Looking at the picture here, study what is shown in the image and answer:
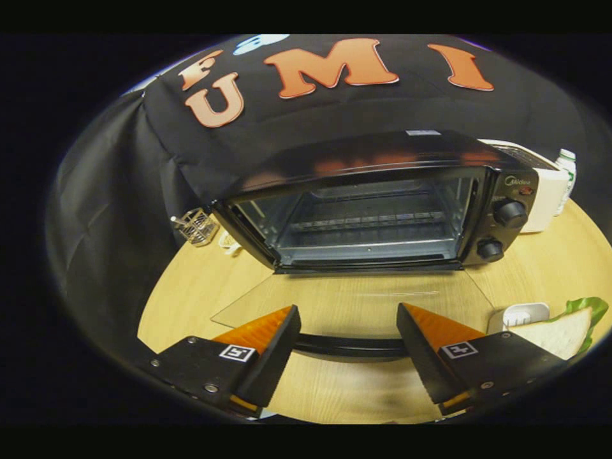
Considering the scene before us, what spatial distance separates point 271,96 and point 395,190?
50.8 cm

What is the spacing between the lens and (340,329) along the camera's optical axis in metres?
0.242

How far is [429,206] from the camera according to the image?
1.025 ft

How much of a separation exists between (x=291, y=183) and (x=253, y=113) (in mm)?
568

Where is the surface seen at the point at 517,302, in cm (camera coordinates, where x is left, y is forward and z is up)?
(-26.8, 14.8, -11.0)

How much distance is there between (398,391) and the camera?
149 mm

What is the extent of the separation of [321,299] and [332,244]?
10.0cm

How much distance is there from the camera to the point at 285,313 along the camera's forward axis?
0.438 ft

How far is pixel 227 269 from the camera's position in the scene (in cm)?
42.9

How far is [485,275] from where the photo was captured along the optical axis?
20.2 cm

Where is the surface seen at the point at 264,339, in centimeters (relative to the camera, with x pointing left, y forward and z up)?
(2.5, 9.7, -6.7)

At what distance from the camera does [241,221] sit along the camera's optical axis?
0.285m

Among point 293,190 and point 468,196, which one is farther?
point 293,190

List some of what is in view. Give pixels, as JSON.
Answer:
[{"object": "wooden table", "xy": [546, 268]}, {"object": "bread slice", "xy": [562, 331]}]

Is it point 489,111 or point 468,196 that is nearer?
point 468,196

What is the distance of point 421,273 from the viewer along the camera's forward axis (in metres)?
0.251

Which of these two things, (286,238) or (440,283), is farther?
(286,238)

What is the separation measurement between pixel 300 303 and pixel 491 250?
27.2cm
